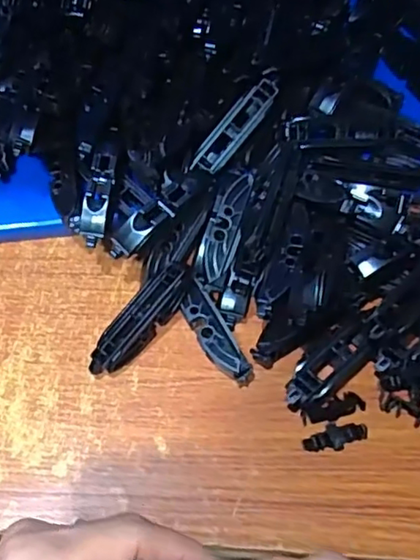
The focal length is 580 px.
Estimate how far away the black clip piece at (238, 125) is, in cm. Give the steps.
Edge pixels: (274, 80), (200, 169)
Real size ≈ 7.5 cm
Apparent size = √((274 − 200)² + (169 − 80)²) = 116 px
Distance = focal length × real size ÷ apparent size = 580 × 7.5 ÷ 116 = 37.5 cm
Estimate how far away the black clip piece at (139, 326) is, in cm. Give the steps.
Edge pixels: (188, 266), (93, 375)
Real size ≈ 8.6 cm
Apparent size = √((188 − 93)² + (375 − 266)²) = 145 px
Distance = focal length × real size ÷ apparent size = 580 × 8.6 ÷ 145 = 34.4 cm
